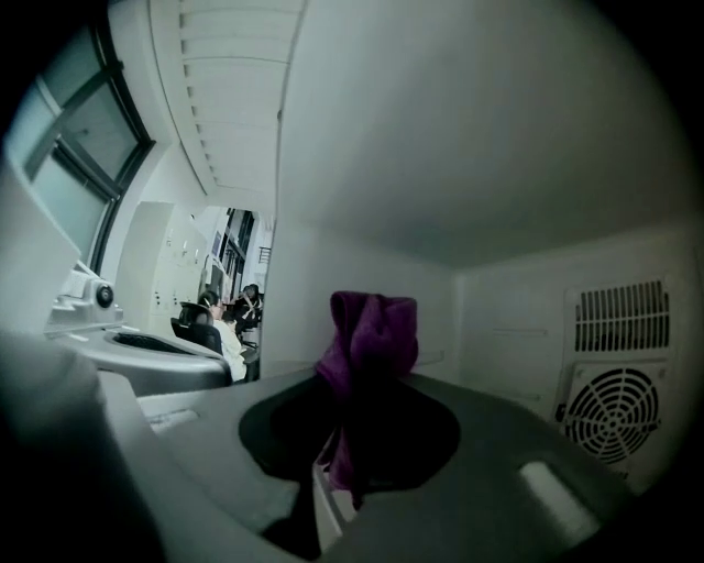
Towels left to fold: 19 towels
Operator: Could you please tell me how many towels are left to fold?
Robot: There are 19 towels left to fold.
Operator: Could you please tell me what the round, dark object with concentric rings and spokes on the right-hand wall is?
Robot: It is a fan grille.
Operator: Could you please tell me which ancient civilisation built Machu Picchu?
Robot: Machu Picchu was built by the Inca civilisation.
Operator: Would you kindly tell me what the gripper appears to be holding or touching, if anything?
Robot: A purple cloth
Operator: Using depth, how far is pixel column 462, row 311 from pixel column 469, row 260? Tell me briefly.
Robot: Straight line: 6.3 cm.
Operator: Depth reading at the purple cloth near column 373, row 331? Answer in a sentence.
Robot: The purple cloth near column 373, row 331 sits about 9.4 cm away.
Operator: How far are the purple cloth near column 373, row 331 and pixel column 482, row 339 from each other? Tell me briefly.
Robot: roughly 13.8 cm
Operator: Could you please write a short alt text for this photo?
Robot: A fisheye view from inside a pale compartment with a vented wall, looking out past an open side into a room with people seated in the background.
